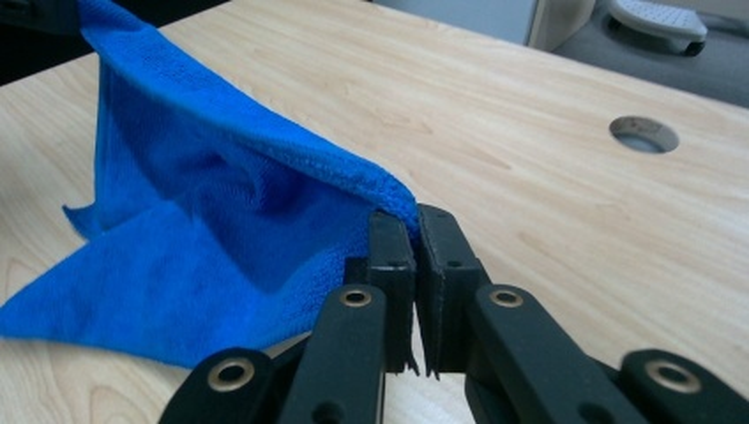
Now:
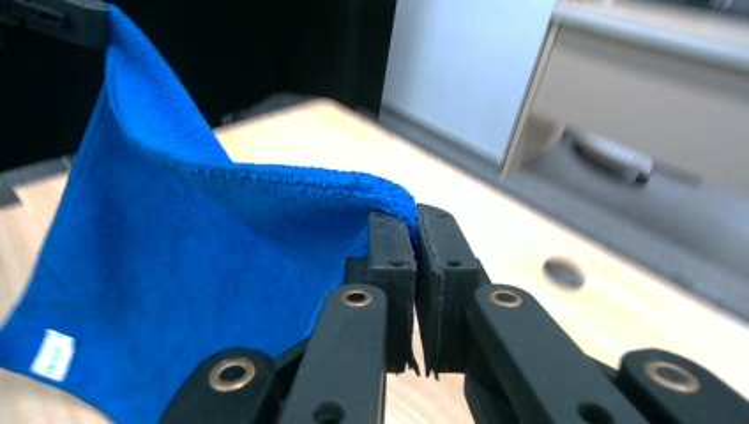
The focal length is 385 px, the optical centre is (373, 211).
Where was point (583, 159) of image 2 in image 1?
[621, 33]
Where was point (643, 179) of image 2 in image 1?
[699, 44]
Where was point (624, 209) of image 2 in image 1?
[676, 83]
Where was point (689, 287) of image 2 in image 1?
out of view
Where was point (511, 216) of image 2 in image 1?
[552, 75]
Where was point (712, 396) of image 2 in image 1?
on the gripper
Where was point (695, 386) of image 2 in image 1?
on the gripper
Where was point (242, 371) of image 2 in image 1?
on the gripper
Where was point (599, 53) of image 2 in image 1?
out of view
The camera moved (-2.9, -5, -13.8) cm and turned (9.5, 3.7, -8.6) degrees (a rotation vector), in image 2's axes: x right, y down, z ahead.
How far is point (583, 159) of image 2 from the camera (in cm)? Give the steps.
Same point in image 1: (621, 33)
Lens distortion: small
With the camera's turn undone = (621, 33) rotated by (-9.5, -3.7, 8.6) degrees = (593, 144)
Disparity in y = 144 - 159 = -15 px
Pixels from centre = 144 - 211 = -67 px
Depth = (focal length · move down - pixels from centre · move ahead) / disparity = (385 · (-5) - (-67) · (-13.8)) / (-15) = (-1925 - 924.6) / (-15) = -2849.6 / (-15) = 190.0 cm
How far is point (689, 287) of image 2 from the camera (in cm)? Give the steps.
Same point in image 1: out of view, so can't triangulate
Depth by eye ≈ 129.0 cm
